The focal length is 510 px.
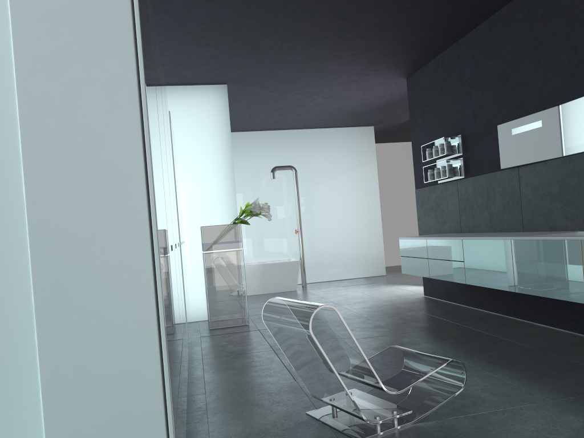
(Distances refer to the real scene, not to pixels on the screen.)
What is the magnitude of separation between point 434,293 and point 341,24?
179 inches

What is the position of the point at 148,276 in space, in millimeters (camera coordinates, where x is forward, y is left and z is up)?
(1665, 472, -152)

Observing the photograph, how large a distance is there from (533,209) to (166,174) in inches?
180

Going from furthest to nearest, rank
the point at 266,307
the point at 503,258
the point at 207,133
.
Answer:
the point at 207,133
the point at 503,258
the point at 266,307

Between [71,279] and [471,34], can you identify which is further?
[471,34]

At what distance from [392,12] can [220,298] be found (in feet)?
14.5

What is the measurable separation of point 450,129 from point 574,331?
340cm

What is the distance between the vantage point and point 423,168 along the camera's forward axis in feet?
25.8

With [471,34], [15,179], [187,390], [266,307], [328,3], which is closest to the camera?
[15,179]

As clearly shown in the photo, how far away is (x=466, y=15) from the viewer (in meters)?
6.20

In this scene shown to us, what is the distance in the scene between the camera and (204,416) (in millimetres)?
3781

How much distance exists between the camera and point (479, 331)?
578 centimetres

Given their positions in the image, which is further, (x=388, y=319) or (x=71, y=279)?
(x=388, y=319)

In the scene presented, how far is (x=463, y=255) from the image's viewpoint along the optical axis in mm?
5994

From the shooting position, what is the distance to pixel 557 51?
5.26 m

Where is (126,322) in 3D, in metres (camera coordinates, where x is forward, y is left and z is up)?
(1.65, 0.54, -0.30)

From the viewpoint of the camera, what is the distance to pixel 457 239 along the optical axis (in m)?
6.09

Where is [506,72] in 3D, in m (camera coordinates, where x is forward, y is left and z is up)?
(6.10, -2.59, 1.90)

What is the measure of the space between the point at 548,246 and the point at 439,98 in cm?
385

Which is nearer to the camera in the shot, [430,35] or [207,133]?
[430,35]

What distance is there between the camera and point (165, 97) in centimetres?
366

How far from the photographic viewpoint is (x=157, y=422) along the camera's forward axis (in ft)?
5.46

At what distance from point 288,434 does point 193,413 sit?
92cm
